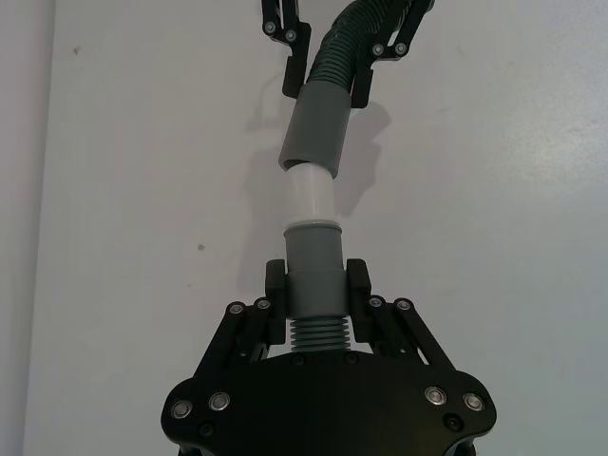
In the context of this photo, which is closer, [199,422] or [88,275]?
[199,422]

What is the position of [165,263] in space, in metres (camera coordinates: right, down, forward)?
(-0.094, 0.023, 0.257)

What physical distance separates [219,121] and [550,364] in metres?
0.273

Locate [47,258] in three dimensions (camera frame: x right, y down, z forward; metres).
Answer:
(-0.190, 0.022, 0.276)

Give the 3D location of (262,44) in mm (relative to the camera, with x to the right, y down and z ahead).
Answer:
(-35, -161, 323)

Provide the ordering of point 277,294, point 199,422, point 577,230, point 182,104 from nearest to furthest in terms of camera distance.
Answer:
1. point 199,422
2. point 277,294
3. point 577,230
4. point 182,104

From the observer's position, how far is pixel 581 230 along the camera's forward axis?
221 mm

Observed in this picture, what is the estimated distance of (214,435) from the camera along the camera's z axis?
3.38 inches

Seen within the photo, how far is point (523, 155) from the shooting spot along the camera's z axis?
0.246 metres

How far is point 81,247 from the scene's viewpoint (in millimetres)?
274

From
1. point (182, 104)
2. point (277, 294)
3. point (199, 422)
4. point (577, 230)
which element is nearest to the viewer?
point (199, 422)

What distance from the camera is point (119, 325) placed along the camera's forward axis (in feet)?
0.804

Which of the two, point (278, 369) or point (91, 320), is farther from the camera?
point (91, 320)

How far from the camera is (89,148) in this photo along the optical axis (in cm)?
31.0

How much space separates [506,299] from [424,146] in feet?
0.371

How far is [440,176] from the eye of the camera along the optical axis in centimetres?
24.9

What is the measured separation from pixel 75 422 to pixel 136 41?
0.324 m

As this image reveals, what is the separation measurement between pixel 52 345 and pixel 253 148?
193 millimetres

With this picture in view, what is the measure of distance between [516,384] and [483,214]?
0.326ft

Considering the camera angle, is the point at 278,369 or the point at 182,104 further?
the point at 182,104

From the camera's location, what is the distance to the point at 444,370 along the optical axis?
0.105 m

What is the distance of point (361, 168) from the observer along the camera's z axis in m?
0.260

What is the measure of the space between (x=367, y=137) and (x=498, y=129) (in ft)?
0.293
